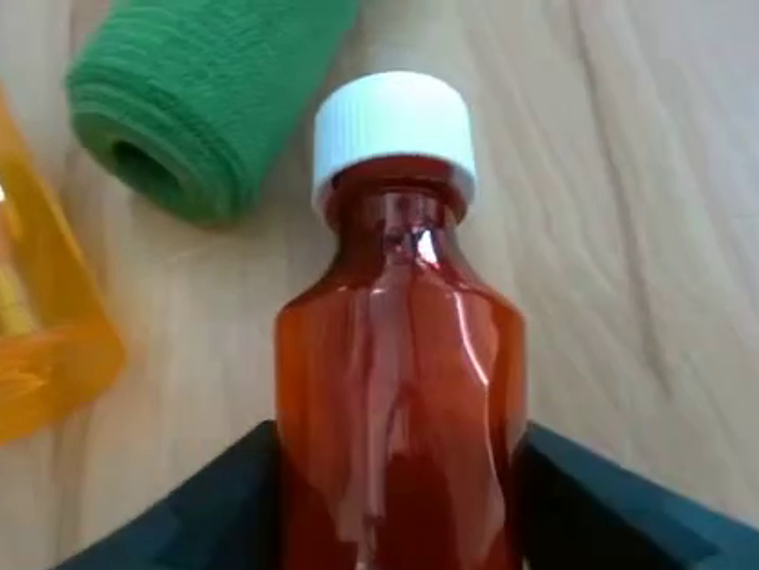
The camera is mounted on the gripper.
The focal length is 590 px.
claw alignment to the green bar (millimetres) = 34 to the left / 60 up
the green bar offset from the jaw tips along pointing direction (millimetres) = 20
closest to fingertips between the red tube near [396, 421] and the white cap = red tube
